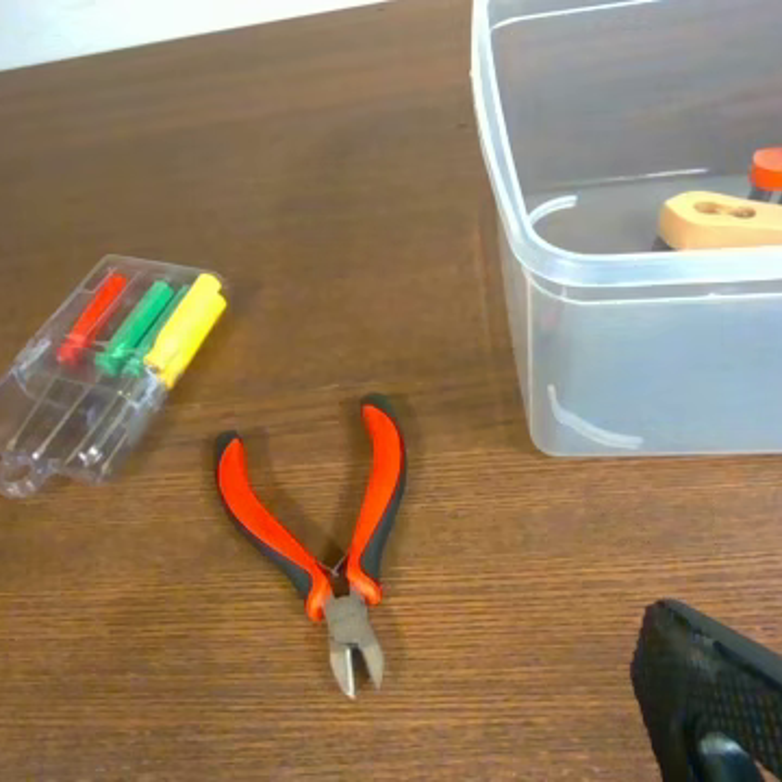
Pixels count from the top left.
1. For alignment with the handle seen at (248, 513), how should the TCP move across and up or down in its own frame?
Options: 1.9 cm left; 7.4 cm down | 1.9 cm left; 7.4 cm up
1.9 cm left; 7.4 cm down
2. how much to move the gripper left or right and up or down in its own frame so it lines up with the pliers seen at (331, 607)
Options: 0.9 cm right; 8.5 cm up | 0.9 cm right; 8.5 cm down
0.9 cm right; 8.5 cm down
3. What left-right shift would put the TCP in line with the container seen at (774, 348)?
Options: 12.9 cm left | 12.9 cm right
12.9 cm right
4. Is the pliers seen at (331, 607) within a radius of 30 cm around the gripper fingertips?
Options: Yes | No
Yes
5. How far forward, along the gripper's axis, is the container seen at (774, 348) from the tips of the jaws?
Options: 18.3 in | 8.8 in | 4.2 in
4.2 in
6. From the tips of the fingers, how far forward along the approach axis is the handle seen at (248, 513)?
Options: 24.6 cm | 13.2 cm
13.2 cm
